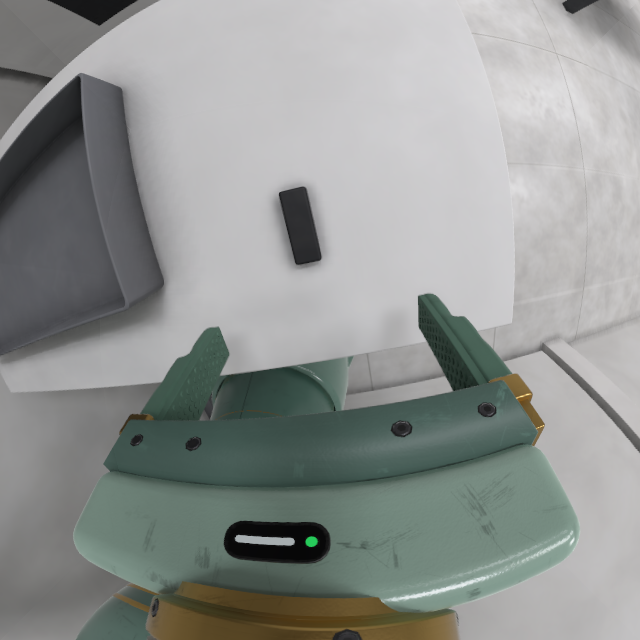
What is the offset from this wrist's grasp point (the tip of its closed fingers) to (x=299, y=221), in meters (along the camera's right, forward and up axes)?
(-0.012, 0.017, 0.066)

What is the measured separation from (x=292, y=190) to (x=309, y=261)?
0.156 feet

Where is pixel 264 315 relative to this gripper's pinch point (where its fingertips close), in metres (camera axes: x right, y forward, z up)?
(-0.040, 0.052, 0.007)

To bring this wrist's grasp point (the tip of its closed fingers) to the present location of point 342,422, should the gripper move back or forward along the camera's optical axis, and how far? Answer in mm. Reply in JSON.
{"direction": "back", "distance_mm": 91}

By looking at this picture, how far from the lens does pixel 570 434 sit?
0.631 m

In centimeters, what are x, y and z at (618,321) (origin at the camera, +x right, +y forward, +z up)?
(186.5, 103.6, -0.9)

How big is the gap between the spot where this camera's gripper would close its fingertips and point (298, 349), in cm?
6.7

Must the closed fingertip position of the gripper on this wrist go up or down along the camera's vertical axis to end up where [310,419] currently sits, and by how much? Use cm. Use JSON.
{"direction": "down", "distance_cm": 2.0}

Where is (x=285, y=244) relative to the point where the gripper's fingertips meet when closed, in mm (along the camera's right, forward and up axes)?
(-22, 31, 54)

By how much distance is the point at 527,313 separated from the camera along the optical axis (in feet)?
3.452

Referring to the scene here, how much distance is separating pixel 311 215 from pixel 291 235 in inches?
0.71

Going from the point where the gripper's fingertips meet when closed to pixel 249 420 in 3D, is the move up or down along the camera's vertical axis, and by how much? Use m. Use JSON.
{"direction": "down", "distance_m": 0.022}

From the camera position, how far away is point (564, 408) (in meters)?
0.735

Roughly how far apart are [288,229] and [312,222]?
1.6cm

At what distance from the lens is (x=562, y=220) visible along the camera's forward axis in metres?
0.865

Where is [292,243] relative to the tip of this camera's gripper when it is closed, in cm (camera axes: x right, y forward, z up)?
(-1.7, 2.3, 5.3)

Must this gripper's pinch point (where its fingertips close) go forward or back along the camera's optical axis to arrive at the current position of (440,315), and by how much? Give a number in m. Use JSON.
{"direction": "back", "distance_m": 0.033}

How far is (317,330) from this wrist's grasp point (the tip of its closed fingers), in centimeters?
5.6

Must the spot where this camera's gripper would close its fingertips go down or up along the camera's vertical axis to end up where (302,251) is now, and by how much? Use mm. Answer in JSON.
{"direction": "up", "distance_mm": 48}

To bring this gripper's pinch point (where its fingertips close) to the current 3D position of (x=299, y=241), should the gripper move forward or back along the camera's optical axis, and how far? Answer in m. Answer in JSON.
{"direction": "forward", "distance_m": 0.022}
